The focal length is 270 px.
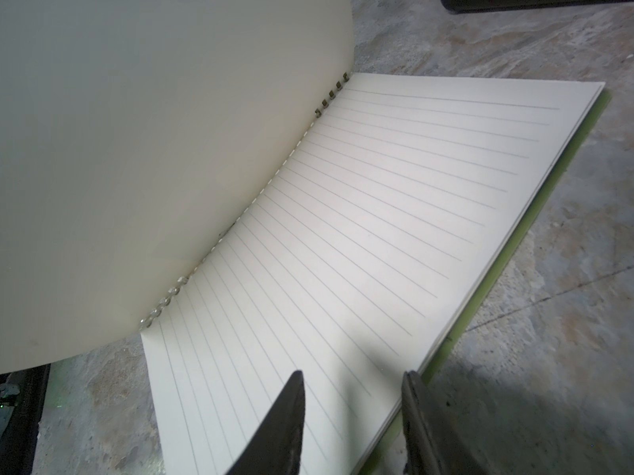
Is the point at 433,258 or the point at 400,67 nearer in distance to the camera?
the point at 433,258

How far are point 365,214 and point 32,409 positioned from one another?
33.2 cm

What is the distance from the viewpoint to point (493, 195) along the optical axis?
0.116 metres

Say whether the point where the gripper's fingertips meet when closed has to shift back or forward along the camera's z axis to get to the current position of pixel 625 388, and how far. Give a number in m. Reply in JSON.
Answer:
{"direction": "back", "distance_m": 0.024}

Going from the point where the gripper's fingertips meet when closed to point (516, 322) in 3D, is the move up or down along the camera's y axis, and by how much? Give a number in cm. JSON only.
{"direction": "up", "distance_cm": 1.9}

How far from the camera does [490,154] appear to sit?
0.410 feet

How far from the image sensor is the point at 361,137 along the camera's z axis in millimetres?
183

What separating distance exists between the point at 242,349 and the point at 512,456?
0.130 meters

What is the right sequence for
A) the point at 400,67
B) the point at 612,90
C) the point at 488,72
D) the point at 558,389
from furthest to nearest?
1. the point at 400,67
2. the point at 488,72
3. the point at 612,90
4. the point at 558,389

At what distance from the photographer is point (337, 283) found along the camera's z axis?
0.467 ft

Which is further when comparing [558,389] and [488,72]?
[488,72]

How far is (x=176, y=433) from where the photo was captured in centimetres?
16.0

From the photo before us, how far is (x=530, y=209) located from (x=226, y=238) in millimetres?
195

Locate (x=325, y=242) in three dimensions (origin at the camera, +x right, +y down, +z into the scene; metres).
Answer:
(0.006, 0.003, 0.159)

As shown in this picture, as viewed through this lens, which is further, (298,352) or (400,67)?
(400,67)

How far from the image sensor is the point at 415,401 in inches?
2.98

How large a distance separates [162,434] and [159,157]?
0.145m

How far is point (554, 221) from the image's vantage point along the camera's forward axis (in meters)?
0.100

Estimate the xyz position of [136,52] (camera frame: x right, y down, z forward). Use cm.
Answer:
(-7.1, -6.9, 11.6)

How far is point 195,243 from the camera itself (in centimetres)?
20.1

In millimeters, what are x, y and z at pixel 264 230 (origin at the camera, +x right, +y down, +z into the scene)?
(-35, -5, 194)

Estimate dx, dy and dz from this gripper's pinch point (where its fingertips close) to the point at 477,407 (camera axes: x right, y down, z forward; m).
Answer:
(0.045, 0.007, -0.005)

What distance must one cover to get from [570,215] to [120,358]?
0.304 meters

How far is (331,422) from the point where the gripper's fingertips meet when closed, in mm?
32

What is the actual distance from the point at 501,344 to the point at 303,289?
3.81 inches

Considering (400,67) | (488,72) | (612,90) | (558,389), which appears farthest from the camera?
(400,67)

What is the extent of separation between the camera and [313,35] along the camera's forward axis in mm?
175
